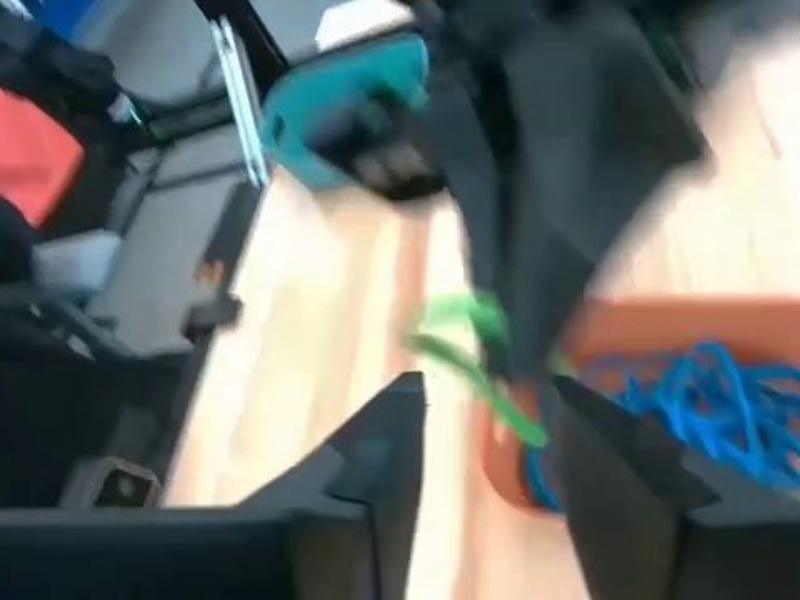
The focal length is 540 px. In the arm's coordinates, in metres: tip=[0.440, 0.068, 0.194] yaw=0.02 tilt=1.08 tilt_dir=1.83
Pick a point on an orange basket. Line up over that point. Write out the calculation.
Orange basket: pixel (775, 330)
Going straight down, the gripper lands at: (625, 581)
Error right in the picture ≈ 0.090 m
Error up in the picture ≈ 0.088 m
Picture right, in the arm's axes = (cos(yaw), sin(yaw)) = (cos(0.02), sin(0.02)) = (1.000, 0.020)
Picture up, in the arm's axes = (-sin(yaw), cos(yaw)) = (-0.020, 1.000)
Move = error right × picture right + error up × picture up = 0.090 × (1.000, 0.020) + 0.088 × (-0.020, 1.000) = (0.088, 0.090) m
Goal = tip + move = (0.440, 0.068) + (0.088, 0.090) = (0.528, 0.158) m
Length of the move = √(0.088² + 0.090²) = 0.126 m
Lined up before the move (within 0.02 m)? 0.126 ≥ 0.02, so no
